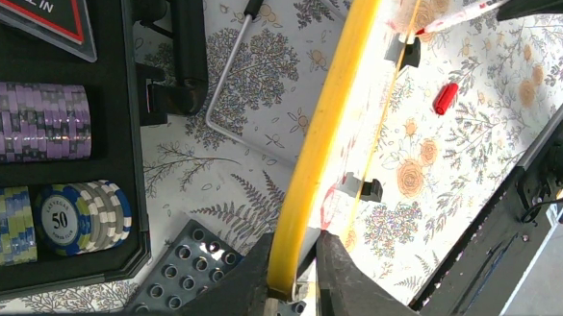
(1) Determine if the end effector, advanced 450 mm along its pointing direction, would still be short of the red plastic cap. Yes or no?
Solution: No
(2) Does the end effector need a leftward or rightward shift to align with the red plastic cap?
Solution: Right
